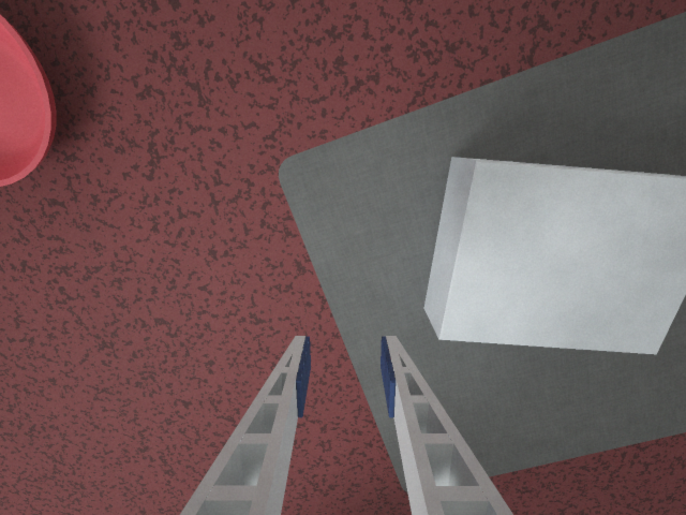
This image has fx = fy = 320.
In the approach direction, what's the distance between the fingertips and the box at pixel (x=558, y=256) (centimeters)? Approximately 5.6 cm.
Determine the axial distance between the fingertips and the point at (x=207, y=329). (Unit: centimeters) Approx. 9.9 cm.
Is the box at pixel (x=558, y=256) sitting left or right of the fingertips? It's right for the box at pixel (x=558, y=256).
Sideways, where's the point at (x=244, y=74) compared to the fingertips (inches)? It comes to 2.2 in to the left.
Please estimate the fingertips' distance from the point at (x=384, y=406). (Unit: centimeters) 16.0 cm away.
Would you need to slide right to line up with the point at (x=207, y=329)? No
